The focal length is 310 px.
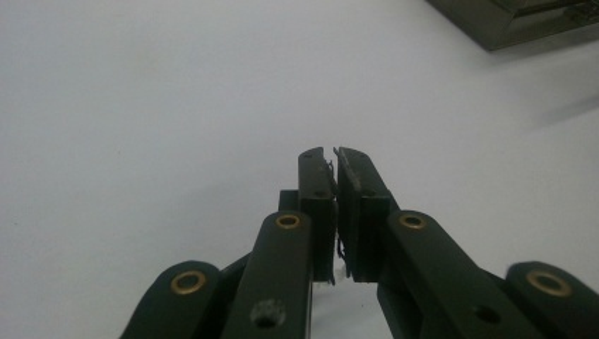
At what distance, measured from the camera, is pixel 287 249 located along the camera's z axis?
0.066 metres

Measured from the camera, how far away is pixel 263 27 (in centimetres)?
27.6

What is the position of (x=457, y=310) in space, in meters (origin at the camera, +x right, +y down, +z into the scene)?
(0.026, 0.023, 0.050)

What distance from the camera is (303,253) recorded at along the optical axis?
65 millimetres

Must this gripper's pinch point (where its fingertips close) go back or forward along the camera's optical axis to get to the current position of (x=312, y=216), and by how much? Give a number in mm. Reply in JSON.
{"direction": "back", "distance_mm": 29}

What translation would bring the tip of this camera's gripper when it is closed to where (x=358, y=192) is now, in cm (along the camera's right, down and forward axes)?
(0.6, 0.4, -3.0)

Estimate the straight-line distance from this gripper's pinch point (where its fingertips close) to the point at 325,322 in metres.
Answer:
0.078

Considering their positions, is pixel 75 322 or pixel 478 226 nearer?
pixel 75 322

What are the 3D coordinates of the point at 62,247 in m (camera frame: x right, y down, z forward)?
(-0.120, 0.040, 0.154)

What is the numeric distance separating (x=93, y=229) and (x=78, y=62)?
0.146m

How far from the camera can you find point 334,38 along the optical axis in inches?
10.85

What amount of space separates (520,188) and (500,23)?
15.6 centimetres

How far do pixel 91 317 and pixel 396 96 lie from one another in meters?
0.233

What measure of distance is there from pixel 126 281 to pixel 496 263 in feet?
0.637

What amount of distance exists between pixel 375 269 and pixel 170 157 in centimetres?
15.0

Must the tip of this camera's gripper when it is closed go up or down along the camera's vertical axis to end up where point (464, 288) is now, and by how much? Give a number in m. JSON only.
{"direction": "down", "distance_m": 0.019}

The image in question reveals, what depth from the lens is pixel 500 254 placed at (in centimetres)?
17.2

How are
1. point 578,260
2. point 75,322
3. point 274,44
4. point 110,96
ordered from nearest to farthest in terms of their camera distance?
point 75,322 < point 578,260 < point 110,96 < point 274,44

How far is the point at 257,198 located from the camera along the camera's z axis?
0.179m

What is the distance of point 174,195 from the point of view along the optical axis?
6.90 inches

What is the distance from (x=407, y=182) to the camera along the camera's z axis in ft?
0.635

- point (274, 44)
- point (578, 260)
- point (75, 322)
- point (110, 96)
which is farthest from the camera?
point (274, 44)

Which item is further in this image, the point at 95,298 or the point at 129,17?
the point at 129,17

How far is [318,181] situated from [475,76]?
0.239m

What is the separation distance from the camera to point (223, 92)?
22.5 cm

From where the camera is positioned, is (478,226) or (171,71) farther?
(171,71)

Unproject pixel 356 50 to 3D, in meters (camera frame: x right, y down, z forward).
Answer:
(0.050, -0.105, 0.268)
